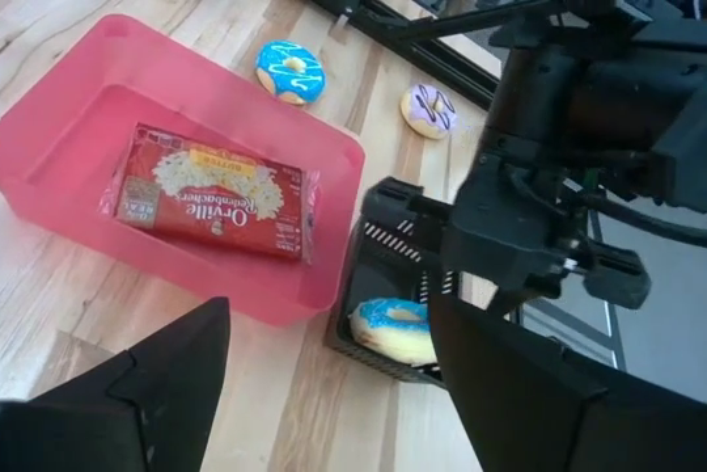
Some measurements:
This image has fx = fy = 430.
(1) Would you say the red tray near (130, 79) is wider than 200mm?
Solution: yes
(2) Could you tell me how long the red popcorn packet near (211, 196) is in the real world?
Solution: roughly 175mm
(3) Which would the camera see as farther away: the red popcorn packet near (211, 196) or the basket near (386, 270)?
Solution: the basket
